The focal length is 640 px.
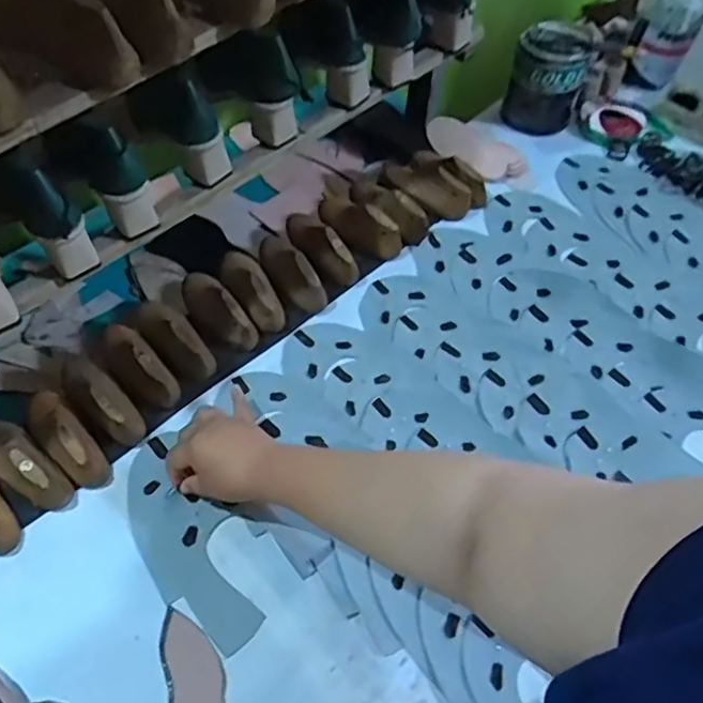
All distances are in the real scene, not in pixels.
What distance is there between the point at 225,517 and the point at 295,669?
6.47 inches

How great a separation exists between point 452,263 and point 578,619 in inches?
22.41

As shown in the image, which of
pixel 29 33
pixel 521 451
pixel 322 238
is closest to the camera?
pixel 29 33

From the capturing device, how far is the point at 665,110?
3.347 feet

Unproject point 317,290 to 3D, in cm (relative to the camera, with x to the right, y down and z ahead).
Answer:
(-4.3, -7.5, 78.7)

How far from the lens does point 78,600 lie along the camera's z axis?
622 mm

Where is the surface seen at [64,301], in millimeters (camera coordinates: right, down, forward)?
(-445, -78, 979)

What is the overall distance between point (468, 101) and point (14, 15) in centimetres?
129.6

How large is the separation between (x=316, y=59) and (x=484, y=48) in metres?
0.837

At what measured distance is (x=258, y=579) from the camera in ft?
2.089

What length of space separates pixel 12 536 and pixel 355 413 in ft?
1.247

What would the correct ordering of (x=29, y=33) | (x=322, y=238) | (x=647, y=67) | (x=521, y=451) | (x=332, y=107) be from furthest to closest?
(x=647, y=67) > (x=332, y=107) > (x=322, y=238) > (x=521, y=451) > (x=29, y=33)

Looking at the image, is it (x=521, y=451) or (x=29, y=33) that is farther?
(x=521, y=451)

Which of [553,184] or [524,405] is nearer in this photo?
[524,405]

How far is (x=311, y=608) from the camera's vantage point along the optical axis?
0.625 meters

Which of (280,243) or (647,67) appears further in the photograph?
(647,67)

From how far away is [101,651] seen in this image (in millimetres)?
599

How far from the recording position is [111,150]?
2.175 feet

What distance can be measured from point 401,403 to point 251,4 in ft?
1.454

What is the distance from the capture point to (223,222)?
1.056 meters

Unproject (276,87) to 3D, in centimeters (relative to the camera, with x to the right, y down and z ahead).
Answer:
(-9.5, -33.3, 80.7)

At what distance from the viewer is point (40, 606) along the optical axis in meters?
0.619

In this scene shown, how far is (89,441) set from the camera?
68.8 cm
